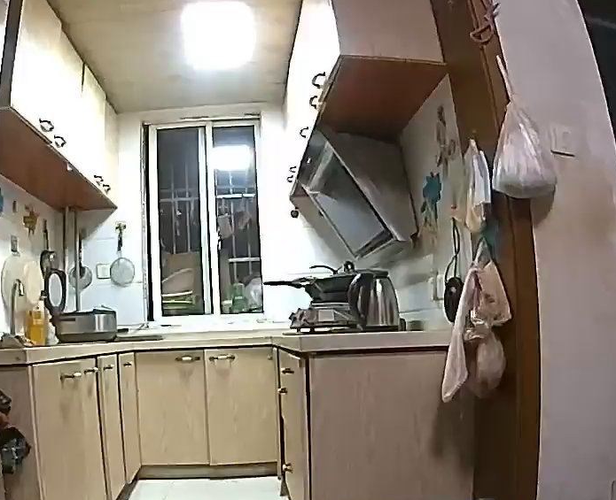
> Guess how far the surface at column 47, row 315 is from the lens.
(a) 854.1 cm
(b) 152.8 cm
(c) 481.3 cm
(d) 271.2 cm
d
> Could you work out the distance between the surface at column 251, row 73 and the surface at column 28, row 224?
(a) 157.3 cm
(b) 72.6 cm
a
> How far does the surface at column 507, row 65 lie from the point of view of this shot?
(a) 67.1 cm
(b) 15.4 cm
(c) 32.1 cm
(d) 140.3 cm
d
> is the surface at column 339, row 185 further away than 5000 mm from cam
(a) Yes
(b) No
b
